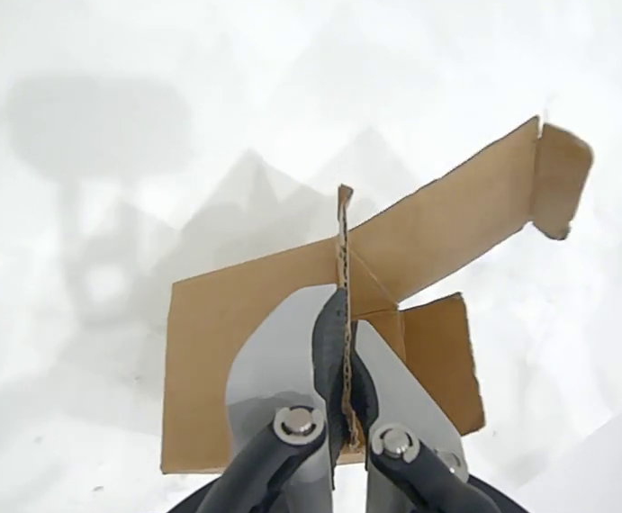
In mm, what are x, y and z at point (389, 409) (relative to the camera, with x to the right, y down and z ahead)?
(17, 34, 91)

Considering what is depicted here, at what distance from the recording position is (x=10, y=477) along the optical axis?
0.654 feet

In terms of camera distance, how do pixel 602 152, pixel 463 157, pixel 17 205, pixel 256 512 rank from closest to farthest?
1. pixel 256 512
2. pixel 17 205
3. pixel 463 157
4. pixel 602 152

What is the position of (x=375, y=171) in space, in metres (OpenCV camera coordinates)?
(0.041, -0.053, 0.279)

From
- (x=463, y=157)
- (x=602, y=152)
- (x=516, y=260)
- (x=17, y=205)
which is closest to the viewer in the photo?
(x=17, y=205)

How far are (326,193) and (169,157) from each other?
88 mm

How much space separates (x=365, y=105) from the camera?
0.889 ft

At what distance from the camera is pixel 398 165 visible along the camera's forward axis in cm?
28.7

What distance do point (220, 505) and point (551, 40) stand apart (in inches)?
15.57

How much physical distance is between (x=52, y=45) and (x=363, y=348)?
0.19 metres

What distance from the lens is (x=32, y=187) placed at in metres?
0.20

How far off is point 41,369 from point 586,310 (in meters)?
0.46

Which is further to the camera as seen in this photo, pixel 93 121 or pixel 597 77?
pixel 597 77

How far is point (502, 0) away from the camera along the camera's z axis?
31.0 cm

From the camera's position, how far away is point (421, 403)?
9.3 cm

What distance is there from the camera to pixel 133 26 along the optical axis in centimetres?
21.1

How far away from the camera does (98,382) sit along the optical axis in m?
0.21

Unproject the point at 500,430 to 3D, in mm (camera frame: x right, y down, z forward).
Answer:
(179, 163, 375)

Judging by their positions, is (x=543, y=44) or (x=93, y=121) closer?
(x=93, y=121)

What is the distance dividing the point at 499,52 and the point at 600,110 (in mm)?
141

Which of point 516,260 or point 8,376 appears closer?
point 8,376

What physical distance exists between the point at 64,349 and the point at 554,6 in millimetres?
401

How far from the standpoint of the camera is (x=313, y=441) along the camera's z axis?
0.08 metres
